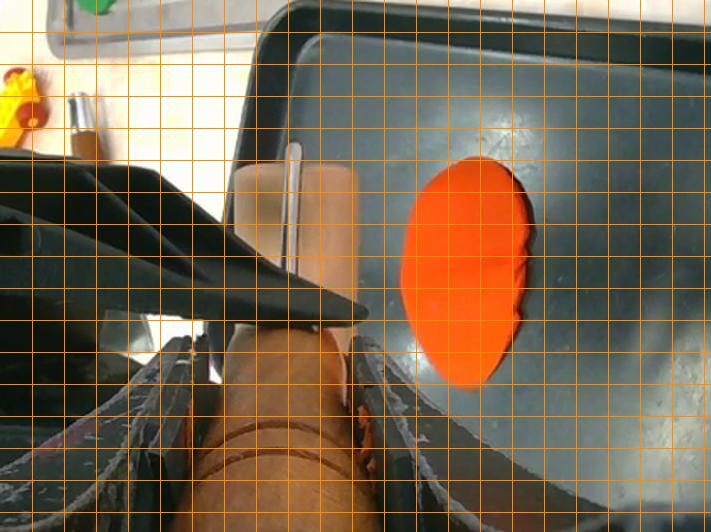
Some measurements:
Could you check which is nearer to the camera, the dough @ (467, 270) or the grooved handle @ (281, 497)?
the grooved handle

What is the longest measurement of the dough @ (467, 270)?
approximately 11.8 centimeters

